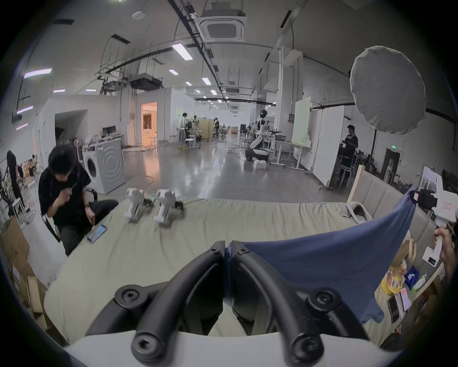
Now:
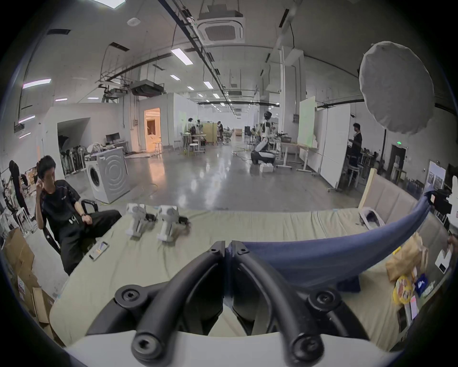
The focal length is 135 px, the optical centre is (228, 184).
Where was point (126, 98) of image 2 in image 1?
[124, 91]
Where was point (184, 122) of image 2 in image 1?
[181, 118]
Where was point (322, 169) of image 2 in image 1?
[315, 168]
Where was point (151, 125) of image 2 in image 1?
[147, 119]
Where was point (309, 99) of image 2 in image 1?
[305, 100]
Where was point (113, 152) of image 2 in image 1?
[111, 143]
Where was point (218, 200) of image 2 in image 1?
[212, 193]
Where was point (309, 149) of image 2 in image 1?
[303, 148]
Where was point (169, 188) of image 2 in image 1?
[164, 181]
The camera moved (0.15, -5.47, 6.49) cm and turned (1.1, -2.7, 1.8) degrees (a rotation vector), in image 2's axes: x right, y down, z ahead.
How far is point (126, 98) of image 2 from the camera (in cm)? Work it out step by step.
Same point in image 1: (124, 91)
Lens distortion: too large to triangulate
Depth by eye ≈ 447.4 cm
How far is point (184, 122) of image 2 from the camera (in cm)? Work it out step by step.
Same point in image 1: (181, 118)
Lens distortion: too large to triangulate
Depth by eye ≈ 633.9 cm
